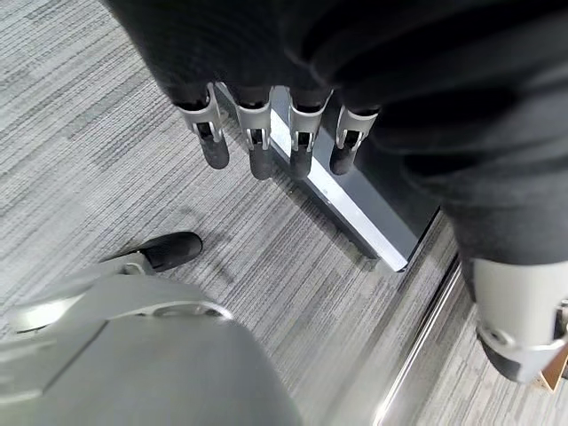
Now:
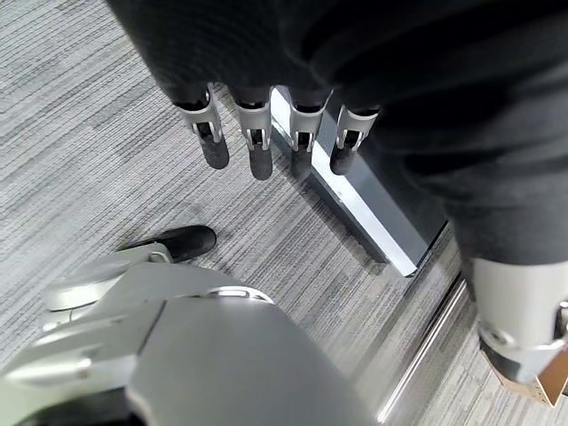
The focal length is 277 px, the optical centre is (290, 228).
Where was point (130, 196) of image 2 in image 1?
[109, 206]
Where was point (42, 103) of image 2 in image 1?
[12, 116]
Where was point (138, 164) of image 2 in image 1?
[116, 173]
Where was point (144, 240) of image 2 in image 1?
[127, 251]
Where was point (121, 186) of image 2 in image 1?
[100, 196]
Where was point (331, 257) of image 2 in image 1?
[322, 256]
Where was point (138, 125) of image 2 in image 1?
[115, 133]
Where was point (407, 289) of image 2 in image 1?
[401, 284]
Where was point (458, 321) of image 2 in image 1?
[453, 313]
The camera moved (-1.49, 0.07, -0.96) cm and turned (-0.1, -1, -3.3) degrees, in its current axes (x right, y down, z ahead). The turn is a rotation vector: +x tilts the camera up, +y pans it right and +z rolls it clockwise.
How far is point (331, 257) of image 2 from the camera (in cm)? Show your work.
Match in image 1: (322, 256)
Lens distortion: small
With the camera's turn undone = (322, 256) rotated by (0.1, 1, 3.3) degrees = (325, 258)
Parallax in x = 325 - 331 = -6 px, too small to triangulate
Depth ≈ 67.8 cm
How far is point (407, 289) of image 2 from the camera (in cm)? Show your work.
Match in image 1: (401, 284)
Lens distortion: small
With the camera's turn undone = (401, 284) rotated by (0.1, 1, 3.3) degrees = (403, 290)
Parallax in x = 403 - 407 = -4 px, too small to triangulate
Depth ≈ 76.7 cm
